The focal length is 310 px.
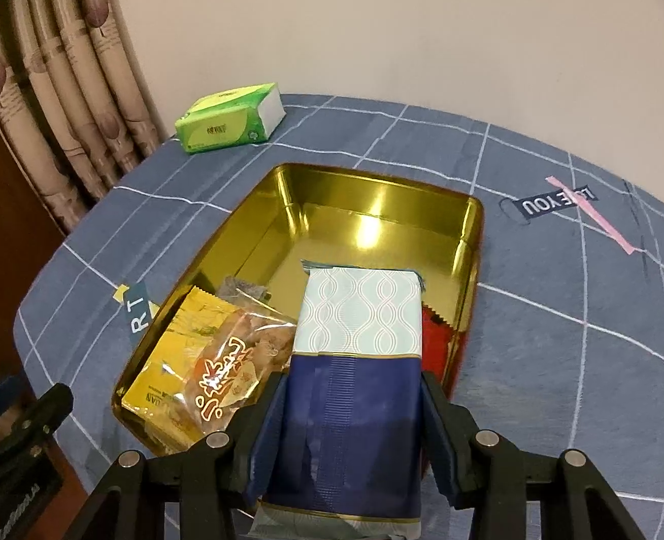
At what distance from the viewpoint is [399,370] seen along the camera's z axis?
0.349 ft

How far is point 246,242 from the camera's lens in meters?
0.25

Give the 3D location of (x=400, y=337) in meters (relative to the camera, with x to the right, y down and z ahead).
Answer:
(0.026, 0.025, 0.116)

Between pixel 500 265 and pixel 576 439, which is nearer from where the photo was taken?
pixel 576 439

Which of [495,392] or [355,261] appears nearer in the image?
[495,392]

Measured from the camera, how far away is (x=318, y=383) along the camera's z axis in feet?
0.35

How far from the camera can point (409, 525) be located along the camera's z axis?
71mm

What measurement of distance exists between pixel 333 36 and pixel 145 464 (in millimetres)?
538

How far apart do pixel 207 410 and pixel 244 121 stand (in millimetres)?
356

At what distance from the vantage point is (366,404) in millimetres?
99

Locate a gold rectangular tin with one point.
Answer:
(470, 238)

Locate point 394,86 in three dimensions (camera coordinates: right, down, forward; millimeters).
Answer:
(89, -285, 416)

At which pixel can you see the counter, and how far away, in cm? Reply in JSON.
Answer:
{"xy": [582, 309], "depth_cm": 19.1}

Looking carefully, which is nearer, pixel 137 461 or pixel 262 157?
pixel 137 461

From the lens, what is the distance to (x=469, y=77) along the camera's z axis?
1.139 feet

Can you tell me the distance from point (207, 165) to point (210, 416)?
344mm

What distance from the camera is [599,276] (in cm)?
20.7

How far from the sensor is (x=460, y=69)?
1.137ft

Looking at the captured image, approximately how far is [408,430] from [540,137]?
1.468 feet
